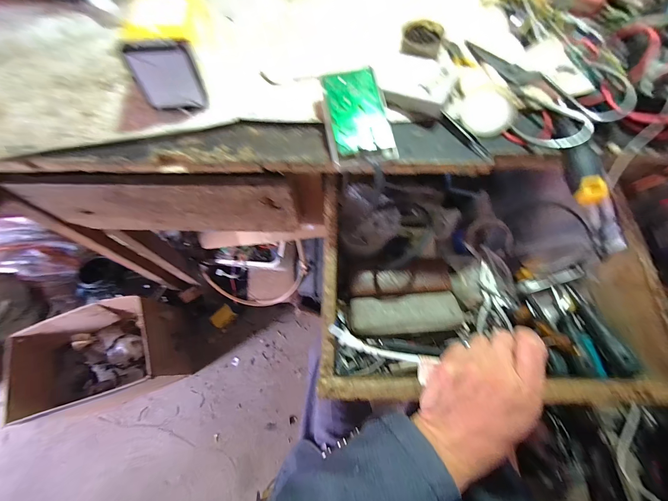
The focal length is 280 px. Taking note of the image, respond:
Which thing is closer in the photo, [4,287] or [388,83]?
[388,83]

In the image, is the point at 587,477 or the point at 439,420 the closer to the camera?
the point at 439,420

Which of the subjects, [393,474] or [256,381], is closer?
[393,474]

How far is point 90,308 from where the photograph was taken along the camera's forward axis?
0.81 m

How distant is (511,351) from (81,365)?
1175 mm

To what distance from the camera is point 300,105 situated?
32.8cm

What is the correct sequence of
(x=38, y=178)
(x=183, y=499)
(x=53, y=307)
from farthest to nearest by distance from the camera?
(x=53, y=307)
(x=183, y=499)
(x=38, y=178)

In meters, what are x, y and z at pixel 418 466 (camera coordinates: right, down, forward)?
(0.072, 0.186, 0.242)

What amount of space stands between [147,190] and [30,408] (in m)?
0.84

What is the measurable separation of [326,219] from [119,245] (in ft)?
2.17

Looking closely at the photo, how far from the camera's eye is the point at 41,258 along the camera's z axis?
3.072ft

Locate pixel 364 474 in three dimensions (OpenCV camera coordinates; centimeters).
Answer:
(2.7, 19.7, 24.7)

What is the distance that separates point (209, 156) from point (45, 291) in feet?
3.71

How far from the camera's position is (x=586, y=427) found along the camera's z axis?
656 mm

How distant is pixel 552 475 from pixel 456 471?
0.60m

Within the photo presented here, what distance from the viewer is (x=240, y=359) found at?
1000mm

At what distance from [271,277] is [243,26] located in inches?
26.77

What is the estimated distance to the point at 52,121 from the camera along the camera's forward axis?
32.9cm

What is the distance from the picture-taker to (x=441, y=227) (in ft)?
1.45

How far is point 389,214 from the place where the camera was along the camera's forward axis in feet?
1.31

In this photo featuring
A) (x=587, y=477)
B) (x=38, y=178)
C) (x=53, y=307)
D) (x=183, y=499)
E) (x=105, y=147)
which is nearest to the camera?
(x=105, y=147)

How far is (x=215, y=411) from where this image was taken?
92.1cm

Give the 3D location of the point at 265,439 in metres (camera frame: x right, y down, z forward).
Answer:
(-0.214, 0.596, 0.884)
